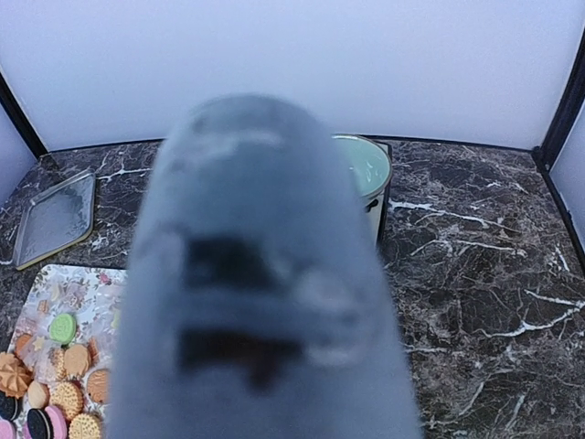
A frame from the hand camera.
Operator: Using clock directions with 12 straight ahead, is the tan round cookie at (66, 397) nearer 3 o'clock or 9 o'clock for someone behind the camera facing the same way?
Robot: 9 o'clock
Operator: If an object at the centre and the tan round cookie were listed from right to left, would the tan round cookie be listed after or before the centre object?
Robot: after
